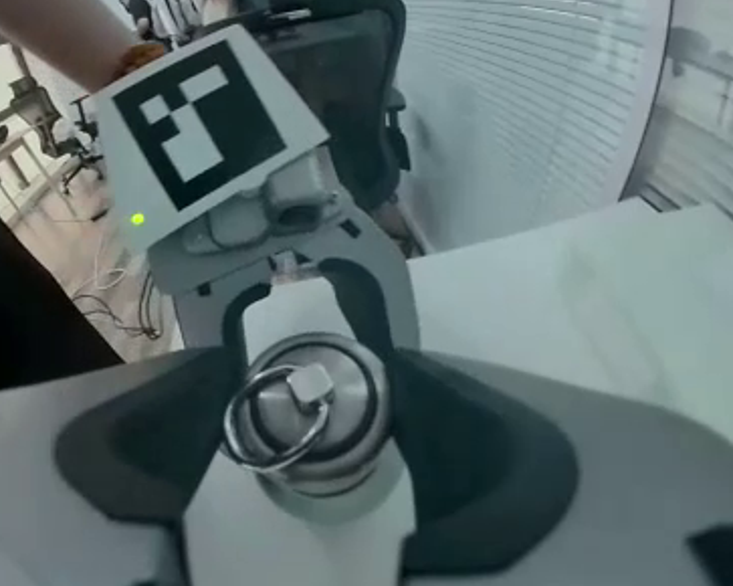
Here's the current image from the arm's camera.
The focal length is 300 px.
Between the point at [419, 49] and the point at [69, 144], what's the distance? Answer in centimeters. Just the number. 356.6
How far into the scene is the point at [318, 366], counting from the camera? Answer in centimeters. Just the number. 9.8
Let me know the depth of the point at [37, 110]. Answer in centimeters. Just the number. 165.7
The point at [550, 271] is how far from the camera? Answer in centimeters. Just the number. 29.6
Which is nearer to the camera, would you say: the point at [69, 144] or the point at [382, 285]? point at [382, 285]
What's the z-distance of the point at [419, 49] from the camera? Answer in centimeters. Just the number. 83.0
